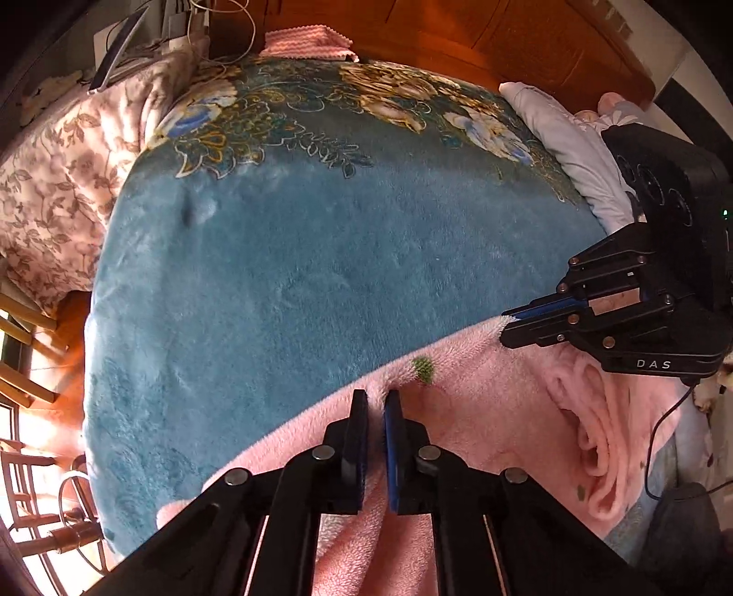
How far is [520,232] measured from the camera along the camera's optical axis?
292 mm

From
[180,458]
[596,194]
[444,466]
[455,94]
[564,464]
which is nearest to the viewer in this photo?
[444,466]

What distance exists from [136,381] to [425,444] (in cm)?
18.2

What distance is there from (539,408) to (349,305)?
157mm

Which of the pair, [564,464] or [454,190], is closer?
[564,464]

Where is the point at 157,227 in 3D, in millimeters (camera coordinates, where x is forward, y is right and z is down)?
(176, -180, -80)

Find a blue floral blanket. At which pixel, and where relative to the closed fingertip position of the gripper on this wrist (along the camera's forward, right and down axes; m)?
(320,256), offset (0.073, -0.038, -0.084)

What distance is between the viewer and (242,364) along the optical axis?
15.9cm

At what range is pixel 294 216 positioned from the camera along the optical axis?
8.37 inches

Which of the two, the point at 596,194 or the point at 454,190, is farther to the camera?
the point at 596,194

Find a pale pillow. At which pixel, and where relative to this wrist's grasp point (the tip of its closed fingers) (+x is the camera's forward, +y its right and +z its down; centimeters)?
(563, 137), offset (29.0, 43.6, -45.4)

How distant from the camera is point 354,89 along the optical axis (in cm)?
35.8

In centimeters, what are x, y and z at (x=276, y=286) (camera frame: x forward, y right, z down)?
(18.5, -6.5, -2.5)

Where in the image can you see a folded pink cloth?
(311, 44)

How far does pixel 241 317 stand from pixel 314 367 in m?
0.059

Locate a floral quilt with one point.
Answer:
(50, 183)

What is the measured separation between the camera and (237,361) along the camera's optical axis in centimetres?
15.9

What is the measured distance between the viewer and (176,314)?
0.159 m

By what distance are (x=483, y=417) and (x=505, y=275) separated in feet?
0.510

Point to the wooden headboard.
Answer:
(526, 36)

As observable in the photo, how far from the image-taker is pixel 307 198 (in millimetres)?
224

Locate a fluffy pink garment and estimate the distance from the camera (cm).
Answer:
(481, 412), 15.5 cm

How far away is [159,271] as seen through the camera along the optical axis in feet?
0.540
